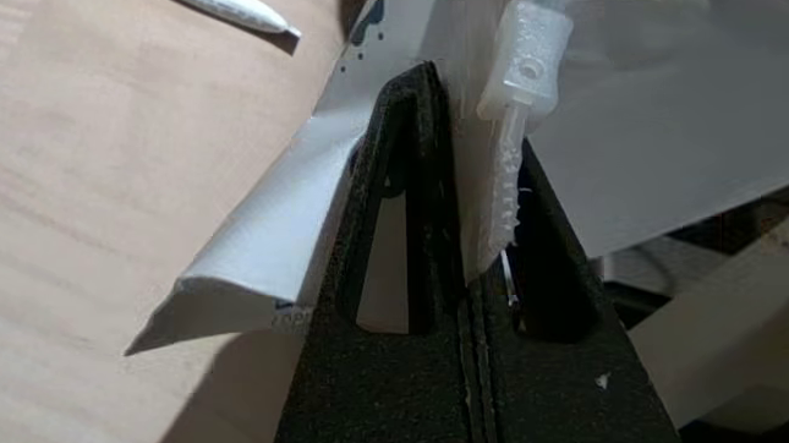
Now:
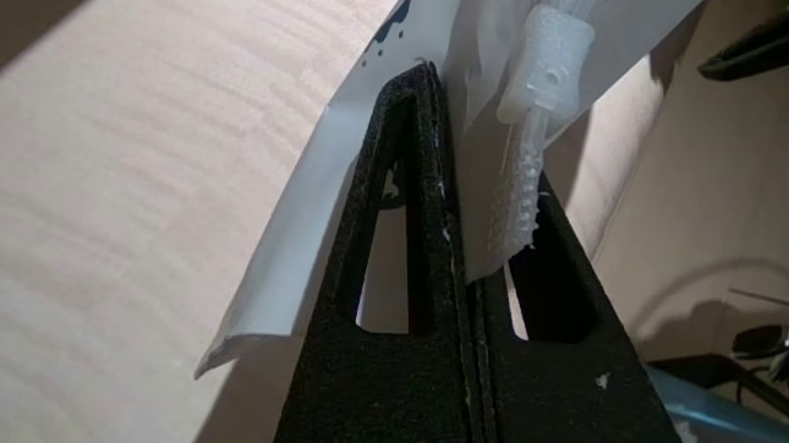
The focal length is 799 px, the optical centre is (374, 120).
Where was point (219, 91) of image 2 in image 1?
out of view
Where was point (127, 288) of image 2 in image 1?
out of view
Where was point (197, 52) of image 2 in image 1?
out of view
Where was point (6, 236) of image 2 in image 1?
out of view
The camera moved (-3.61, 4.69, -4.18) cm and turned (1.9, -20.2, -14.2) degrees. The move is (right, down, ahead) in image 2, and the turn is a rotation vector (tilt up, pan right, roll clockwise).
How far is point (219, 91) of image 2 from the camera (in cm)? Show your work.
Same point in image 1: out of view, so can't triangulate
Estimated depth ≈ 29.0 cm
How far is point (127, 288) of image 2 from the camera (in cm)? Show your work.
Same point in image 1: out of view, so can't triangulate
Estimated depth ≈ 24.3 cm
